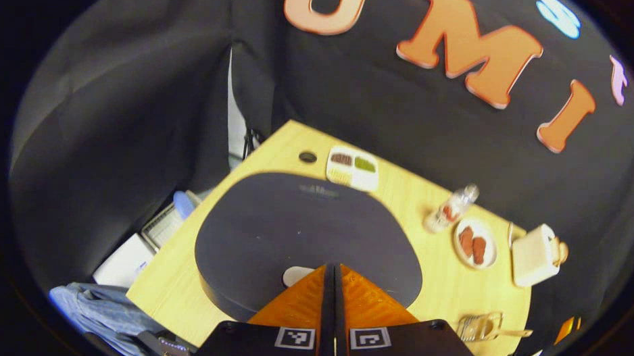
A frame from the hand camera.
> Need to know how much deeper the surface at (301, 136) is than the surface at (493, 173). I need it in centimetres. Round it. Just the number.
24
> Compute the depth of the surface at (280, 15) in camera coordinates. I need it in centimetres. Round it. Just the number.
56
> Checking: how far is the surface at (160, 208) from my camera right now? I need it in centimetres. Round it. Just the number.
92
> For this image, determine the depth of the surface at (363, 307). I need it in centimetres. Round it. Just the number.
9
